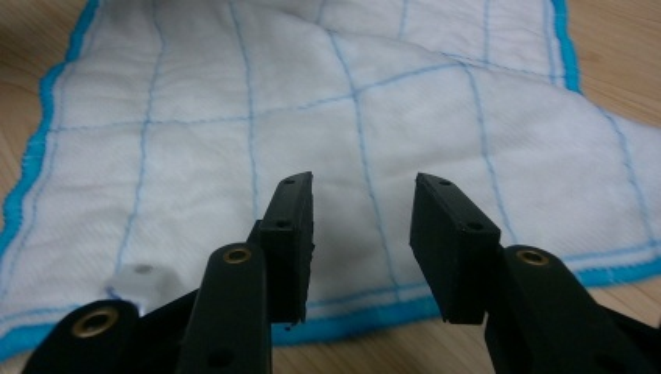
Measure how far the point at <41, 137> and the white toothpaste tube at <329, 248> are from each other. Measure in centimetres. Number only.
Not in the image.
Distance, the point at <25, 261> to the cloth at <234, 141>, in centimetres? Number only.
8.5
